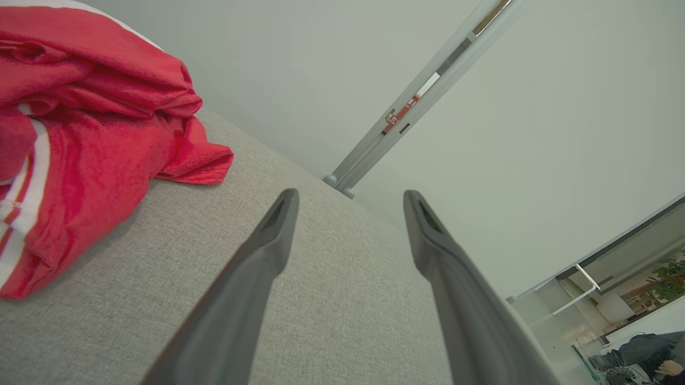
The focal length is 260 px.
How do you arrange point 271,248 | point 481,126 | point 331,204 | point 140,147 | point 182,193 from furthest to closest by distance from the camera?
point 481,126
point 331,204
point 182,193
point 140,147
point 271,248

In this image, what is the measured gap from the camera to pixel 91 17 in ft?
0.618

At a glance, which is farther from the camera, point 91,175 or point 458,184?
point 458,184

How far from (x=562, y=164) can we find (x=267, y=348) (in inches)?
36.22

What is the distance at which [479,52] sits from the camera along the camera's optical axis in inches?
23.78

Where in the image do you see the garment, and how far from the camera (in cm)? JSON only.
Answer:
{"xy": [91, 139], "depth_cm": 17.3}

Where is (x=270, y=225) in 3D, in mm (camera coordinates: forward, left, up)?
(87, 24, -14)

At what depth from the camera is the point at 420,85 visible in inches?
25.58

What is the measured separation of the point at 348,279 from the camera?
0.305 metres

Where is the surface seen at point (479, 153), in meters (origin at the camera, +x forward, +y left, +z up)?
(0.735, -0.392, 0.087)

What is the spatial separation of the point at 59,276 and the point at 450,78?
0.727m

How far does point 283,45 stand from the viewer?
1.979 feet

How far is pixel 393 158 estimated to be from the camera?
29.39 inches

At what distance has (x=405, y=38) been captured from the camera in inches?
23.50

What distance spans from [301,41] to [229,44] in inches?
6.60

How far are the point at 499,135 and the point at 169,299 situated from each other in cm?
79.4

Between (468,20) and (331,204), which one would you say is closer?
(331,204)

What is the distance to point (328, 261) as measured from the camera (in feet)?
1.008
